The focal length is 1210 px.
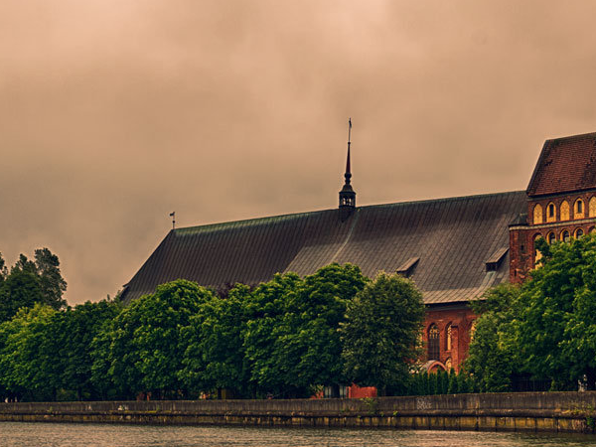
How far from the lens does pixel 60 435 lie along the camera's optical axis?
64.6 m

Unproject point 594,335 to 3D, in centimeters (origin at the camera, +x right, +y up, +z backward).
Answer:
(1485, -559, -6003)

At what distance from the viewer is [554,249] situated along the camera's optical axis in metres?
68.4

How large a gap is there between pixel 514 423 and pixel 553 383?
956cm

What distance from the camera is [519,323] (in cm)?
6884

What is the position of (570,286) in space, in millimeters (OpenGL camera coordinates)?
(14810, -3426, -65177)

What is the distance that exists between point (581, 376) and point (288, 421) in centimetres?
1981

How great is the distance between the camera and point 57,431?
7253 cm

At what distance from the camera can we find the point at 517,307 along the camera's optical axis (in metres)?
79.2

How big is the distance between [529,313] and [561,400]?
9699mm

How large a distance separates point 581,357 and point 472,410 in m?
6.48

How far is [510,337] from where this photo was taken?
7301 cm

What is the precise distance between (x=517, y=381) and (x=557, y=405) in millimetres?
16976

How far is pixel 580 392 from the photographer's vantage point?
56.3 meters

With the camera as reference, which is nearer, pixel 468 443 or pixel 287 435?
pixel 468 443

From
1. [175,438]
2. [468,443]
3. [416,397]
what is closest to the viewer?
[468,443]

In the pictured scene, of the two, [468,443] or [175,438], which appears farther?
[175,438]

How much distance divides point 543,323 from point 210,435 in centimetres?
1932

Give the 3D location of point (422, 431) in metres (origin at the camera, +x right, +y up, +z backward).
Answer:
(6.67, -11.13, -64.31)

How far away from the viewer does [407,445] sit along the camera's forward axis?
155 feet

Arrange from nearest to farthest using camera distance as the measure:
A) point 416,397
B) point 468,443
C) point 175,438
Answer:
point 468,443
point 175,438
point 416,397

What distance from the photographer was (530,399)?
60.3 metres
